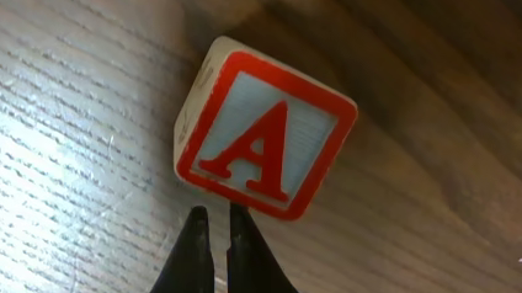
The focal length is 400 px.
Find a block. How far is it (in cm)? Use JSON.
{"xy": [265, 122], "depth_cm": 7.8}
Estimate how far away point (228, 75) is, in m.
0.076
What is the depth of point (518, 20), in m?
0.110
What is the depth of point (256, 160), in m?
0.080
